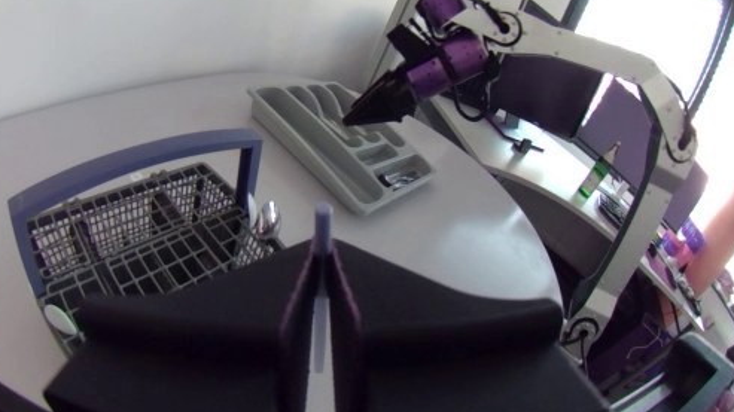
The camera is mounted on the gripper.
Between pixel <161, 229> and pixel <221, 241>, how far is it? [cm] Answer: approx 5.7 cm
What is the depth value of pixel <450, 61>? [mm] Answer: Somewhere near 377 mm.
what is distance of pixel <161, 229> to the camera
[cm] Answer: Pixel <161, 229> sits about 25.7 cm away.
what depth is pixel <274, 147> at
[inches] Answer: 24.3 in.
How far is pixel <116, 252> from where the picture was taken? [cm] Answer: Approximately 21.6 cm.
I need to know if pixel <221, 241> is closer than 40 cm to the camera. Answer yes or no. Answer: Yes.
